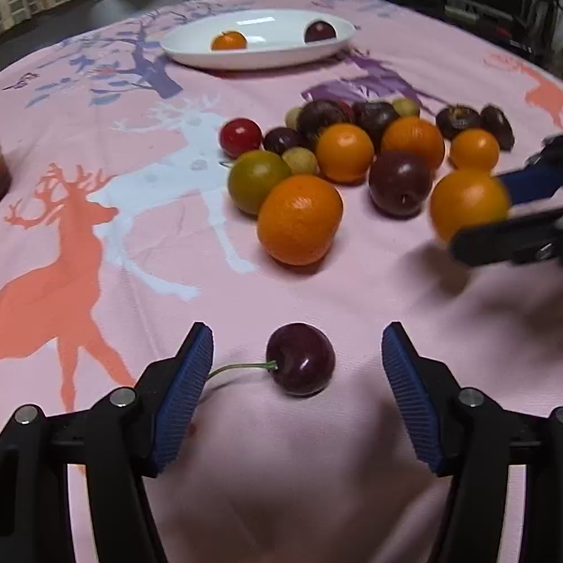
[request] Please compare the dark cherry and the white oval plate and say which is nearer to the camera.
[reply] dark cherry
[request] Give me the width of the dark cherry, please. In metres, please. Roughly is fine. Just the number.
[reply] 0.03
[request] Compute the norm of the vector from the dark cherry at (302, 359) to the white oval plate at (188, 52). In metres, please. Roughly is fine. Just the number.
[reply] 0.33
